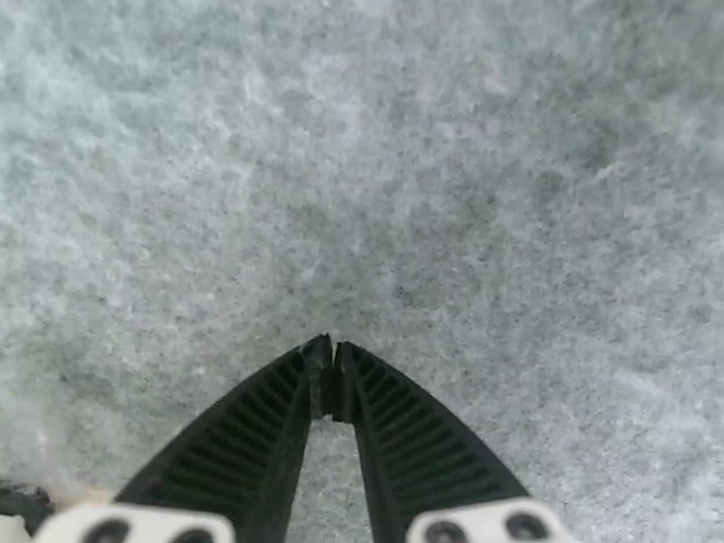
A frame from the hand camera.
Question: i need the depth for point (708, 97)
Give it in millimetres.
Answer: 114 mm

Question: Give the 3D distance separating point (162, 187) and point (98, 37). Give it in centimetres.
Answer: 3.1 cm

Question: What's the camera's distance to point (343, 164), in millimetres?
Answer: 113 mm

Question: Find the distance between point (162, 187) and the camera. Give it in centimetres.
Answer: 11.2 cm

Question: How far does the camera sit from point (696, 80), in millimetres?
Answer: 113 mm

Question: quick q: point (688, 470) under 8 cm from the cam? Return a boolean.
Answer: false

